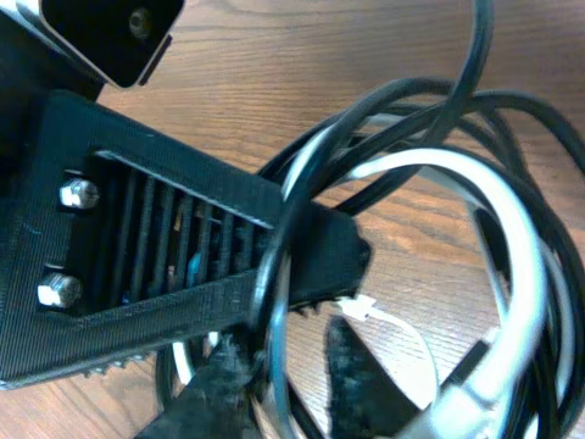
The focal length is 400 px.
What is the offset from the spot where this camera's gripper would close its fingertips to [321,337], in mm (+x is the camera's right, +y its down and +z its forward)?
(26, 58, 218)

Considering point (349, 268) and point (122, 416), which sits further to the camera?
point (122, 416)

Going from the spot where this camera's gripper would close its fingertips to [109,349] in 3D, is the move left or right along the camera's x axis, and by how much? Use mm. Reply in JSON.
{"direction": "left", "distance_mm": 33}

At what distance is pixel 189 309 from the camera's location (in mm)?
81

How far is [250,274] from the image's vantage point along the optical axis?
0.083m

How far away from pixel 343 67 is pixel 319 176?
0.918ft

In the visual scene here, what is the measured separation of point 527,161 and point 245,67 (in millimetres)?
275

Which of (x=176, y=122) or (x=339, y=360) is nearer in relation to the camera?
(x=339, y=360)

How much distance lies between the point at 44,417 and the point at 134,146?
0.600 metres

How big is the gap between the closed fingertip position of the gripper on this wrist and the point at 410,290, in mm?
205

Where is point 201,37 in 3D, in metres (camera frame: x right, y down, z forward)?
(-0.105, -0.211, 0.452)

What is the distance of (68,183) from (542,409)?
122 millimetres

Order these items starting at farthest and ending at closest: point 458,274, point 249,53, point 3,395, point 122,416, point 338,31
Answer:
1. point 3,395
2. point 122,416
3. point 249,53
4. point 338,31
5. point 458,274

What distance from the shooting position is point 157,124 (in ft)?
1.554

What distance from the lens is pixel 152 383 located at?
0.421 metres

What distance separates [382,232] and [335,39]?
17.7cm

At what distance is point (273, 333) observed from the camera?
80 millimetres

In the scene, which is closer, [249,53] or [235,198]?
[235,198]

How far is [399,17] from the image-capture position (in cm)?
31.7

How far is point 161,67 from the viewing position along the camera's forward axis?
0.487m

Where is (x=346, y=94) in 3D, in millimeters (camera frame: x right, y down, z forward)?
(45, -105, 333)

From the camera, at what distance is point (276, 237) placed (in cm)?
8.1

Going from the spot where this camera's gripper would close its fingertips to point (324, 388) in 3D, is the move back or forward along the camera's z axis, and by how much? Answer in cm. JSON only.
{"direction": "back", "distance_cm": 2.5}

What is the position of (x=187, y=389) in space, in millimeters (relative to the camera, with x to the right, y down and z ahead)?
(-19, 30, 69)

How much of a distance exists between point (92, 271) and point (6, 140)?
0.032 metres

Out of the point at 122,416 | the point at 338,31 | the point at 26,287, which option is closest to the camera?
the point at 26,287

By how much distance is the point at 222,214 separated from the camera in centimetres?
8.9
